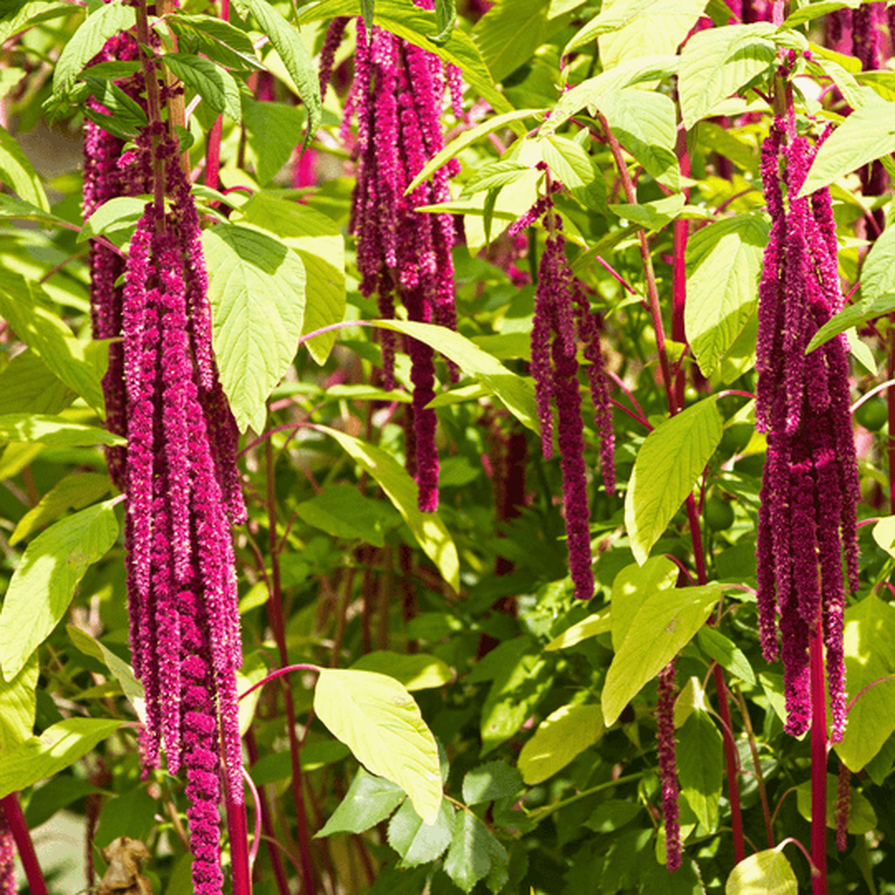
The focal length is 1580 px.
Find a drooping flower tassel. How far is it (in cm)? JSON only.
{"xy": [801, 438], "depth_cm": 102.1}
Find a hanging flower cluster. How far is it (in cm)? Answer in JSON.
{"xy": [181, 509], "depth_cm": 97.5}
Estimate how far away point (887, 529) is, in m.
1.043
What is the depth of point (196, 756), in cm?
98.2
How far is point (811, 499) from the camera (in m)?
1.003
